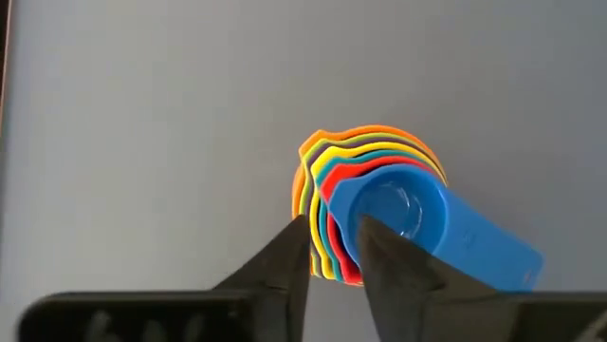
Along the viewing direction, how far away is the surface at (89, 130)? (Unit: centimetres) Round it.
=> 29 centimetres.
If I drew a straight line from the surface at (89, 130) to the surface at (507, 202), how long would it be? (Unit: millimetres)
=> 352 millimetres.
